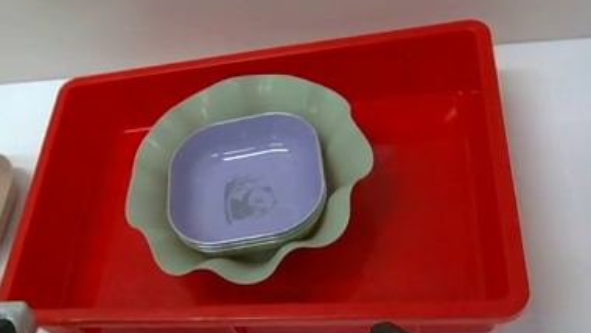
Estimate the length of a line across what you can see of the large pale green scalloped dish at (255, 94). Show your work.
Actual size: about 21.3 cm
Edges: (143, 233), (352, 119)
Size in the image = sqrt((352 - 143)^2 + (233 - 119)^2) = 238 px
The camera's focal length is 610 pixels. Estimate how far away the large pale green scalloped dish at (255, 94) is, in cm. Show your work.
Depth = focal length * actual size / size in the image = 610 * 21.3 / 238 = 54.6 cm
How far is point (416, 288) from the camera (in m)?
0.515
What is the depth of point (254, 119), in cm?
59.7
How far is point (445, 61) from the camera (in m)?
0.573
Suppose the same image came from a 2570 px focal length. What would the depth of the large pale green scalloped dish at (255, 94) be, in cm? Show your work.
Depth = focal length * actual size / size in the image = 2570 * 21.3 / 238 = 230.0 cm
